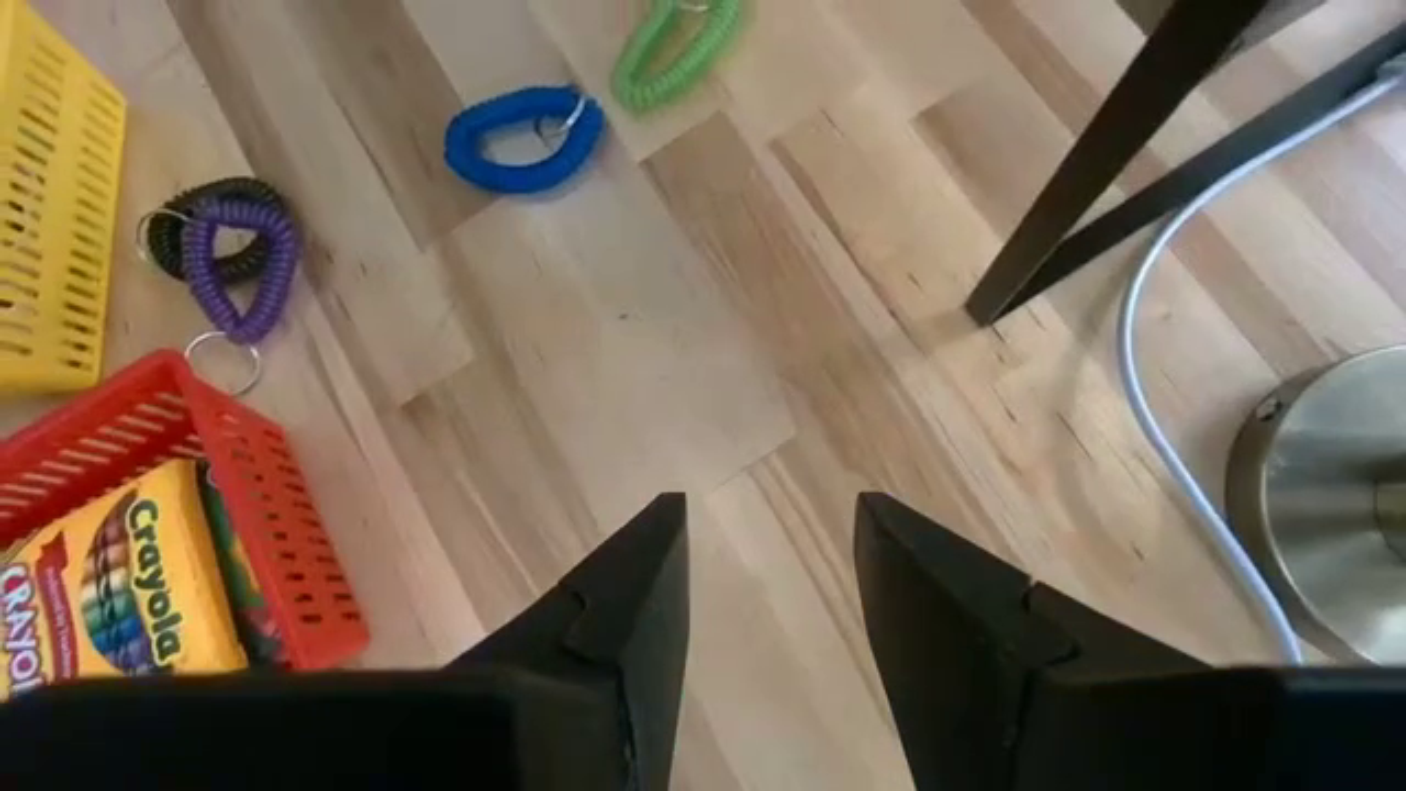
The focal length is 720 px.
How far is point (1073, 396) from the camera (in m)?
0.24
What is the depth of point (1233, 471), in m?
0.22
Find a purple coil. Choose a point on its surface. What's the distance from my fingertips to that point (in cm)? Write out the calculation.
Where the fingertips would meet: pixel (786, 518), depth ~ 10.9 cm
Purple coil: pixel (216, 212), depth ~ 26.3 cm
Ahead = object depth - fingertip depth = 26.3 - 10.9 = 15.4 cm
Right of the fingertips ~ -19.7 cm
Down from the fingertips ~ -8.7 cm
Straight-line distance = sqrt(ahead**2 + right**2 + down**2) = sqrt(15.4**2 + (-19.7)**2 + (-8.7)**2) = 26.5 cm
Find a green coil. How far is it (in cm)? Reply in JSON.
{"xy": [646, 86], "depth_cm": 27.0}
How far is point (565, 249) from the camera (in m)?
0.27
